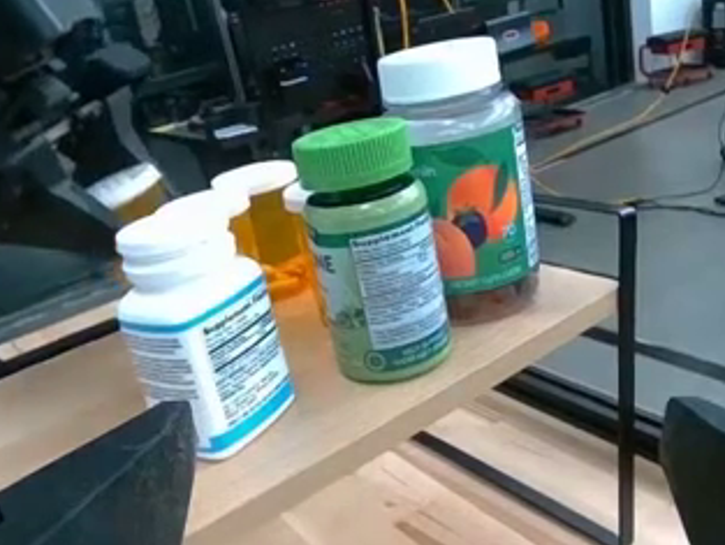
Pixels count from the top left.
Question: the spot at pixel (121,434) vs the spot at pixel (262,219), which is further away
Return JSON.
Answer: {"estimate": "spot at pixel (262,219)"}

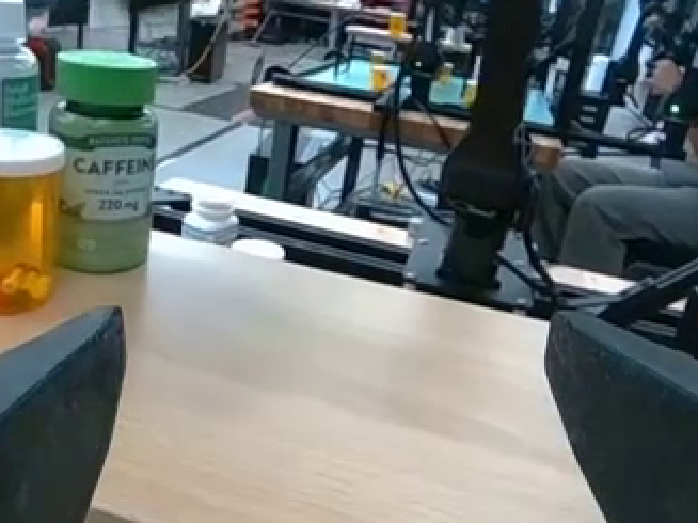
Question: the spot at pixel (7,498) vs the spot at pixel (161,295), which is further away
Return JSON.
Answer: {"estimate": "spot at pixel (161,295)"}

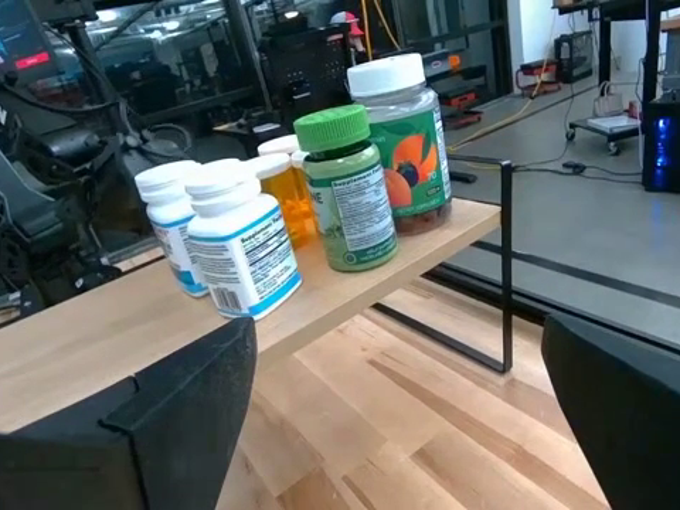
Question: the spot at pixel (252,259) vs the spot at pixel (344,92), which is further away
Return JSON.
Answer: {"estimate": "spot at pixel (344,92)"}

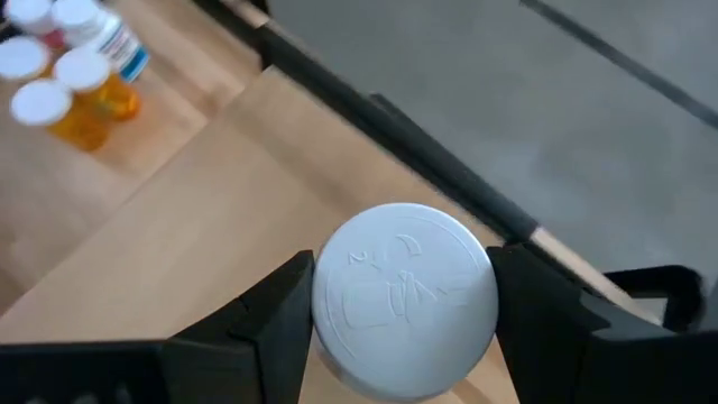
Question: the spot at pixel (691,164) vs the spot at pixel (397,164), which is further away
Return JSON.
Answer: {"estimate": "spot at pixel (691,164)"}

